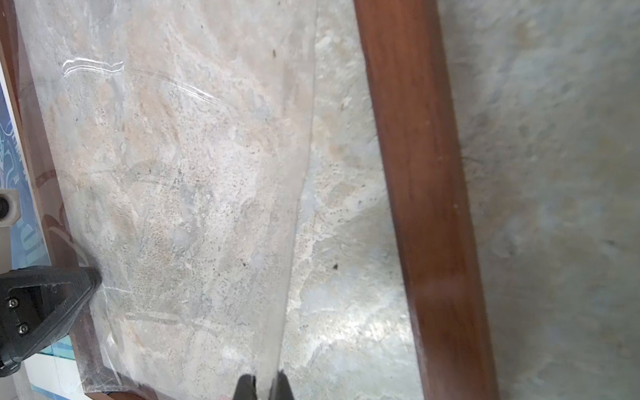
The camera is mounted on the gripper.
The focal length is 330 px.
Q: From the camera, how far is pixel (272,399)? Report lengths in cm. Just the number.
A: 8.3
Q: Estimate, in the real 3D scene, the distance from pixel (263,17) to pixel (72,43). Report lengths in cm. Just the number.
A: 17.6
Q: How far from pixel (270,375) is pixel (369,176)? Report lengths in cm. Just the number.
A: 10.6
Q: Distance to pixel (270,375) exceeds distance to pixel (369,176) by how much? Report lengths in cm. Just the number.
A: 4.2
Q: Checking: how far is pixel (136,178) from my camera right now? Report lengths in cm. Just the number.
A: 19.5
